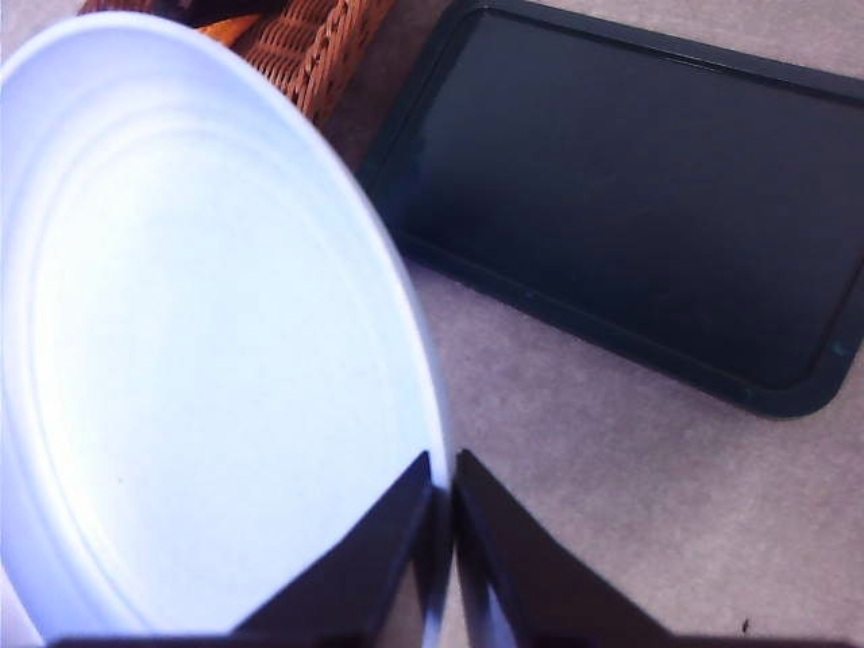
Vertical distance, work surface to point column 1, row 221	178mm
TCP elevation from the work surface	181mm
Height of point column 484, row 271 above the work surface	0mm
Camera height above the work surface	301mm
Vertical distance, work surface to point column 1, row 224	177mm
